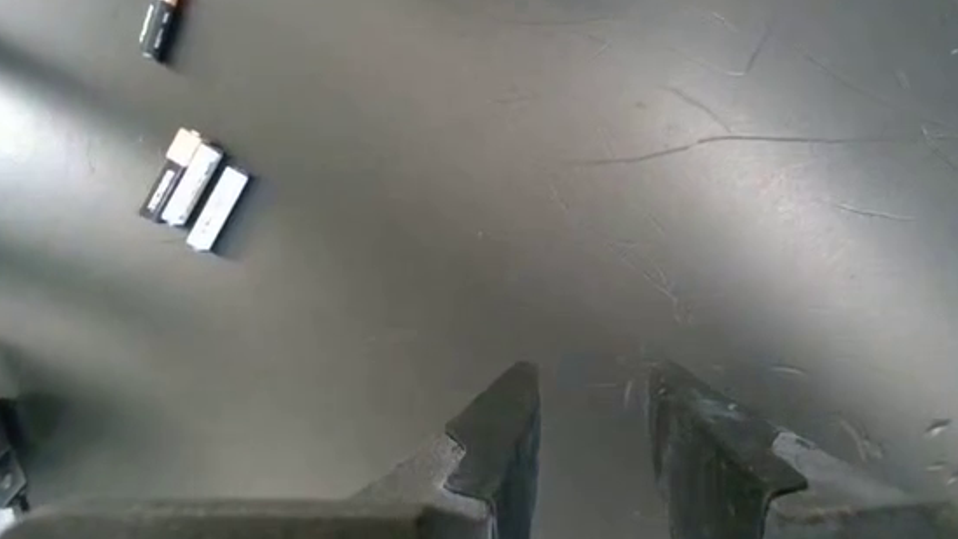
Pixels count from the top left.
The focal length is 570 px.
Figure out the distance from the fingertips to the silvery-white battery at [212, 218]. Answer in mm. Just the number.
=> 233
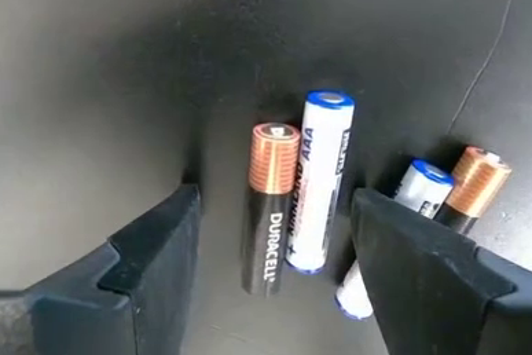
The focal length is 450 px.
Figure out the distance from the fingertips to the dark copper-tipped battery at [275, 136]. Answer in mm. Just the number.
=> 24
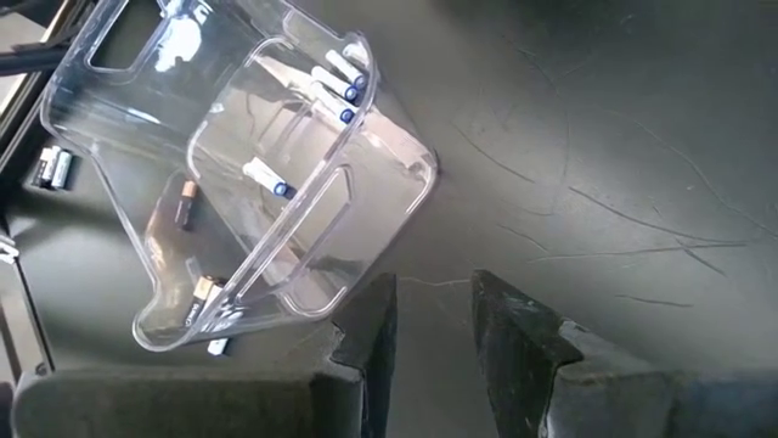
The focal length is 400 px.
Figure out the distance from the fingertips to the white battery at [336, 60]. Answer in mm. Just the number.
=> 249
